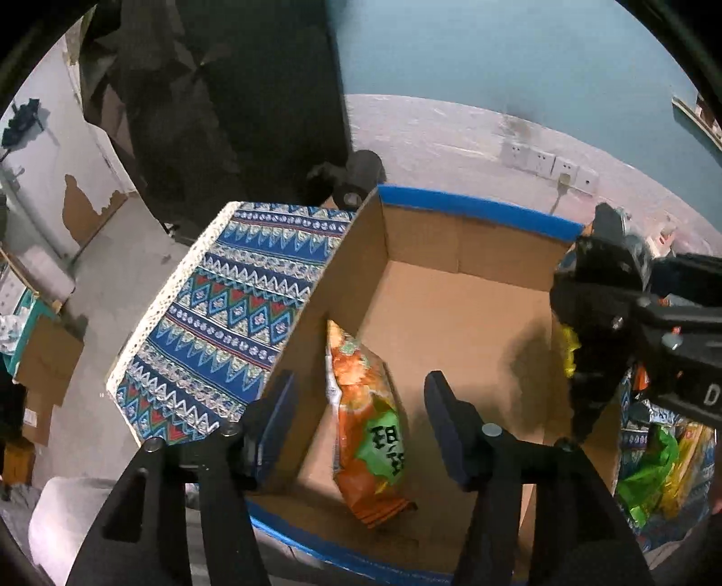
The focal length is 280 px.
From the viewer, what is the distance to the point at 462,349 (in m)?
0.272

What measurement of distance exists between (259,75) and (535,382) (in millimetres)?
701

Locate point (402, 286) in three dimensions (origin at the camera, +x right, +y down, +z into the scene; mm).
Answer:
(51, -22, 328)

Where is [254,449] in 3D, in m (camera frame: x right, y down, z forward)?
(-0.031, 0.043, 0.070)

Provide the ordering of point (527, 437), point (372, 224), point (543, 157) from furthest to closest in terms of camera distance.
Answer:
point (543, 157) > point (372, 224) > point (527, 437)

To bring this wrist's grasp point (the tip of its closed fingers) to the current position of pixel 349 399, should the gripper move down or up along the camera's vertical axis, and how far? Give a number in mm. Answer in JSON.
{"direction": "down", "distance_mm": 33}

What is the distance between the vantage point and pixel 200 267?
38.2 centimetres

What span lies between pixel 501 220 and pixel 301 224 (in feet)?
0.927

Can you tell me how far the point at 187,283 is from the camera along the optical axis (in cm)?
36.5

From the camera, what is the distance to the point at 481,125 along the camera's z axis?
625 mm

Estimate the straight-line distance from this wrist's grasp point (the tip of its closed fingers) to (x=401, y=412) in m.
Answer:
0.136

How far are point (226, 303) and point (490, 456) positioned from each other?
0.363 meters

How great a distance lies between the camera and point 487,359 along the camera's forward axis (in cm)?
26.1

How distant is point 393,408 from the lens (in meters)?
0.203

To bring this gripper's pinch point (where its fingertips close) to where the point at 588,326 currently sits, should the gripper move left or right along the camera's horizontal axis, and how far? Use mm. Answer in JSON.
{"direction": "right", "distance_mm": 96}

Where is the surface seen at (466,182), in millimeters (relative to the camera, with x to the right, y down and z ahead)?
(354, -403, 805)

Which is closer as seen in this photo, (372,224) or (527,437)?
(527,437)

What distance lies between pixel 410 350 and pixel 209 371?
0.236 meters

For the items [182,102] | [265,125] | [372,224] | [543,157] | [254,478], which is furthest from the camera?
[543,157]

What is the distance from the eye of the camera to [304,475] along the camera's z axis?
21.5 centimetres

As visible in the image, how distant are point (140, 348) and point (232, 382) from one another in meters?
0.165

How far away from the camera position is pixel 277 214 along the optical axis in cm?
41.6

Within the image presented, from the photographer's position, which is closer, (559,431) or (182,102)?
(559,431)

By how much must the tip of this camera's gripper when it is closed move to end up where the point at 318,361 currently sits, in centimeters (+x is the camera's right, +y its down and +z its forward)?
(-3.3, 1.2, 9.1)

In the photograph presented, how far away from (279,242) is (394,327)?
221mm

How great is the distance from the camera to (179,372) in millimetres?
284

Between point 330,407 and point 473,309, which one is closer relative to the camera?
point 330,407
